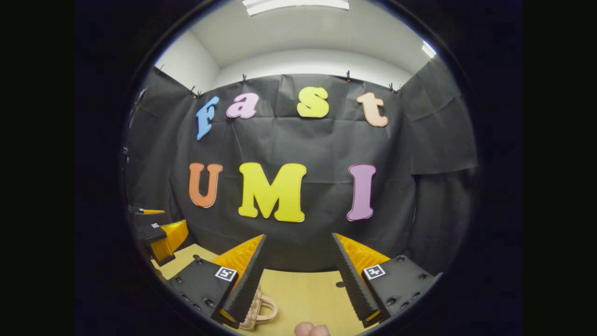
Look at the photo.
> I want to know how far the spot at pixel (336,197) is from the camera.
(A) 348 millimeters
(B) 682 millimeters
(B)
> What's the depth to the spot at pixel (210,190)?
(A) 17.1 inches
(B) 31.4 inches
(B)
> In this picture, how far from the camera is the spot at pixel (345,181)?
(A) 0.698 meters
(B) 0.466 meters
(A)
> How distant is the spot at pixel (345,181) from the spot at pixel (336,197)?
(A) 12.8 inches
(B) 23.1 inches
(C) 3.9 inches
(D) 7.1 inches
(C)
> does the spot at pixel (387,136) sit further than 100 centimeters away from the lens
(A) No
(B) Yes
(A)
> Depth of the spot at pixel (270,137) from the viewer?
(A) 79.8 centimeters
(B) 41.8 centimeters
(A)
